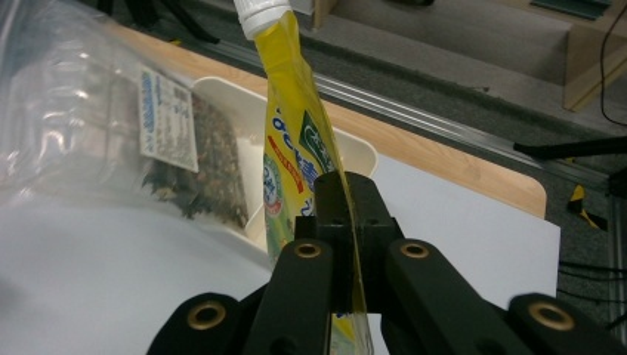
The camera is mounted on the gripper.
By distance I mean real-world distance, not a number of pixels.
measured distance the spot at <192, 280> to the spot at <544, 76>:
1644 mm.
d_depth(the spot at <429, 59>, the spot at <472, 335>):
1376 mm.
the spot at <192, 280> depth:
352 mm.
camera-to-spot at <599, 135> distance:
1239 mm.
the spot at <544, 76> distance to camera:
1392 mm.
